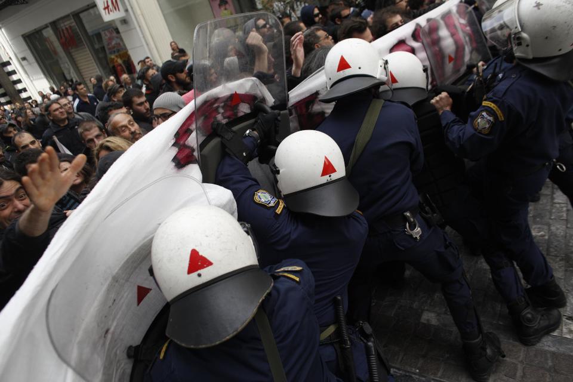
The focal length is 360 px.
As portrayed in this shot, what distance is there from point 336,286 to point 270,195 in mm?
580

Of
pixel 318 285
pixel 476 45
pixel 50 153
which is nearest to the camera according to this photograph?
pixel 50 153

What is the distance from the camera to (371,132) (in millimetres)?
2018

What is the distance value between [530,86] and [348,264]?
1.43 meters

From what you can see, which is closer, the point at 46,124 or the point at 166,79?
the point at 166,79

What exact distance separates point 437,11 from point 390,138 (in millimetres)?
2254

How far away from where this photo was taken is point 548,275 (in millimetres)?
2385

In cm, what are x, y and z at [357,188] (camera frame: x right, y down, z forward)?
(42, -1, 210)

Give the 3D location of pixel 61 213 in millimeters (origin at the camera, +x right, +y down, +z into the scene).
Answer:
(-1331, 136, 2104)

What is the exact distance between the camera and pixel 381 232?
217 centimetres

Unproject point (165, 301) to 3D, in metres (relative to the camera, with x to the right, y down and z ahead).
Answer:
(-0.55, 0.50, 1.61)

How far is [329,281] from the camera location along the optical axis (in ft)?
5.90

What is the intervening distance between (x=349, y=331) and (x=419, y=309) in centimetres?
119

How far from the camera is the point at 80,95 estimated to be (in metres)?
7.87

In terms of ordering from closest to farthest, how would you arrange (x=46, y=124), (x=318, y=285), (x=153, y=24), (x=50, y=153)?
(x=50, y=153) < (x=318, y=285) < (x=46, y=124) < (x=153, y=24)

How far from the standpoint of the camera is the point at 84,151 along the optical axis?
394 centimetres

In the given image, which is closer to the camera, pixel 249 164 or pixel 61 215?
pixel 61 215

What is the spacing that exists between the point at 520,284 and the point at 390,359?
40.2 inches

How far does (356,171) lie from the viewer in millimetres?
2055

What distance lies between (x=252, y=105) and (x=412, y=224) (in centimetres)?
125

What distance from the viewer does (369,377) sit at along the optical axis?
1.71 meters

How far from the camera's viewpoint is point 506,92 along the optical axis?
204 centimetres

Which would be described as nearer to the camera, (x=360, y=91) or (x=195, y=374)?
(x=195, y=374)
